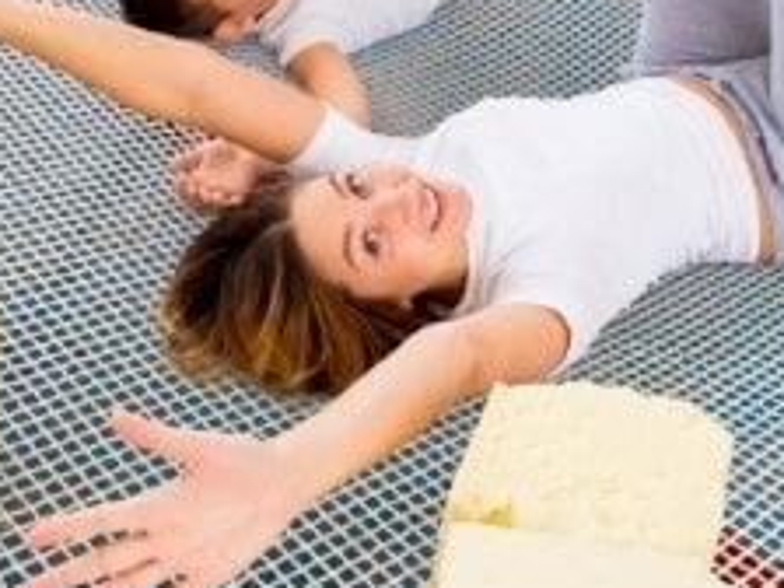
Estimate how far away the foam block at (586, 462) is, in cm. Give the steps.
Opposite edges: (464, 450), (727, 491)
Actual size ≈ 19.8 cm
Apparent size = sqrt((727 - 464)^2 + (491 - 450)^2) = 266 px
Focal length ≈ 1460 px
Distance = focal length * actual size / apparent size = 1460 * 19.8 / 266 = 108.7 cm
